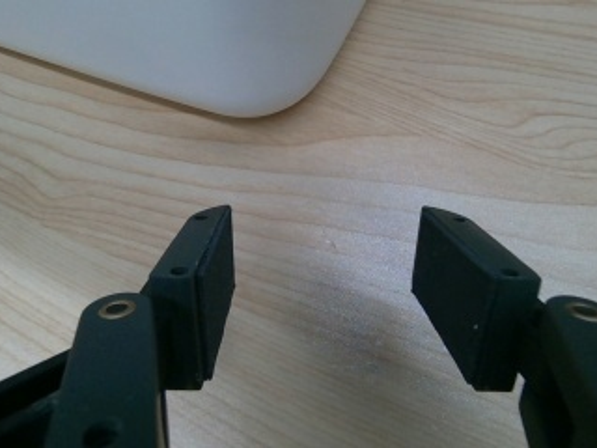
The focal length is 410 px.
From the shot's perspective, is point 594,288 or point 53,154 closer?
point 594,288

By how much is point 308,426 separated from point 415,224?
7.2 cm

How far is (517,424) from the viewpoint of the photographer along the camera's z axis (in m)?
0.113

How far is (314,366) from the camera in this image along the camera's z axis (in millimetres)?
122

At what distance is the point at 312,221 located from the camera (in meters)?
0.142

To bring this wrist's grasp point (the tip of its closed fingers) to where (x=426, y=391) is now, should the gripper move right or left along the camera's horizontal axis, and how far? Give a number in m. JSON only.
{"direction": "right", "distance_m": 0.030}

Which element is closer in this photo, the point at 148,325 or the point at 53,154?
the point at 148,325

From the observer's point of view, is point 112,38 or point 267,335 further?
point 112,38

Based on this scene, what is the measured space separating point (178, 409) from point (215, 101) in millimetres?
104

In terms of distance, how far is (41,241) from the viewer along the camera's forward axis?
14.4cm

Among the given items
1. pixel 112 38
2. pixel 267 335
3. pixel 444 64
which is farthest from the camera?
pixel 444 64

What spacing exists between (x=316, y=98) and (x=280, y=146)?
0.027 m

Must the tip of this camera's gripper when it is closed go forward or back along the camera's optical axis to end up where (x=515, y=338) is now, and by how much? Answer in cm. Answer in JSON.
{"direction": "back", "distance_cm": 3.8}

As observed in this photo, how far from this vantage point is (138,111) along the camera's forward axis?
16.7cm

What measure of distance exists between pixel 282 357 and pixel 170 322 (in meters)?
0.058

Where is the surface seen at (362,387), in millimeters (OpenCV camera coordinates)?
(19, 48, 119)

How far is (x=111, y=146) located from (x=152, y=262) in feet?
0.181

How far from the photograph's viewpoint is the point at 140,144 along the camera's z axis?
160 millimetres

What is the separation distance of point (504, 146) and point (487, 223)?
3.3cm

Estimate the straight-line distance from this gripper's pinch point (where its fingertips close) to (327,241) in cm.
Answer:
2.6

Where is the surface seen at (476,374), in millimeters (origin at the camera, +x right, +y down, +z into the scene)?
(34, 29, 78)

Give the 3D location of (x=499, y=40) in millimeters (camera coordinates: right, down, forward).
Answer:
(85, -78, 173)

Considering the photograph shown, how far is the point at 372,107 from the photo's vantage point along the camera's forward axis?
0.161 metres

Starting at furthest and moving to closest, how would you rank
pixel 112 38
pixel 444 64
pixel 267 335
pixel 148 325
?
pixel 444 64 → pixel 112 38 → pixel 267 335 → pixel 148 325

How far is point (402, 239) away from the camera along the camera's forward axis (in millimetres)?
137

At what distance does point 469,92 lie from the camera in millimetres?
162

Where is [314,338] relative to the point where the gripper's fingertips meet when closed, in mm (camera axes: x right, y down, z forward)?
(-2, 29, 12)
